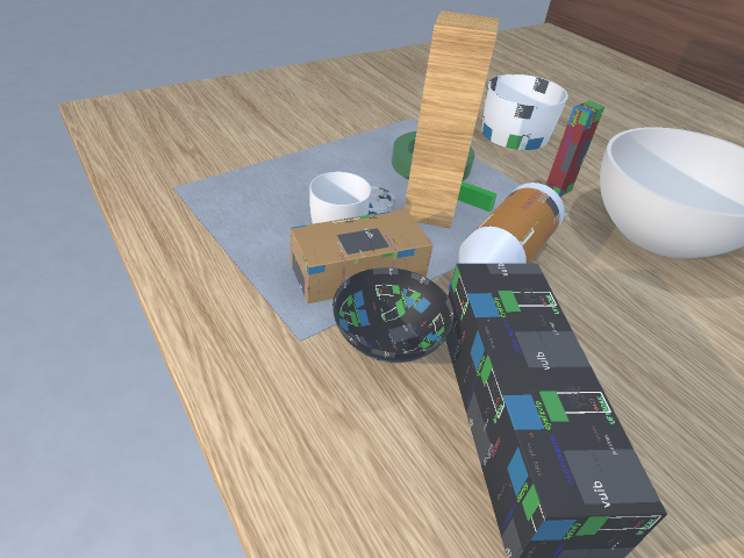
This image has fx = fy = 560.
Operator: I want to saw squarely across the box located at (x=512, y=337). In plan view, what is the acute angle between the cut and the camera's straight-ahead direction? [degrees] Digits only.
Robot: 83
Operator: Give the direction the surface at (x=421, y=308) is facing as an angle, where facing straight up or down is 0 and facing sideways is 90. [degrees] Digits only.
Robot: 50
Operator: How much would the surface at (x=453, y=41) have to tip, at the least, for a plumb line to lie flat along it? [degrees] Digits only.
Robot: 0
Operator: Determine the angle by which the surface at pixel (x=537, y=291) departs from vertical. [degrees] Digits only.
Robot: 90
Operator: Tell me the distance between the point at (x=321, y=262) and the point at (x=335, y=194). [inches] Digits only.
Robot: 6
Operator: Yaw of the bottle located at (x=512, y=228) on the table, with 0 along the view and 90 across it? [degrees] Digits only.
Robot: 29
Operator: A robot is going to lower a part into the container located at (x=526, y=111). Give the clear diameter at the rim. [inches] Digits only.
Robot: 4
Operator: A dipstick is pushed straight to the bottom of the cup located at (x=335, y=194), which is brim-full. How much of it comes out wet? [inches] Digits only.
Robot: 2
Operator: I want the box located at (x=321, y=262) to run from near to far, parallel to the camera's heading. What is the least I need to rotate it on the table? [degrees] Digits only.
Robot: 63
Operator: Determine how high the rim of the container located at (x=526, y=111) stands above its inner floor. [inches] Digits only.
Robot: 3
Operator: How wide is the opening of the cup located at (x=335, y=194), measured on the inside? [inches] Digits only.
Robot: 3
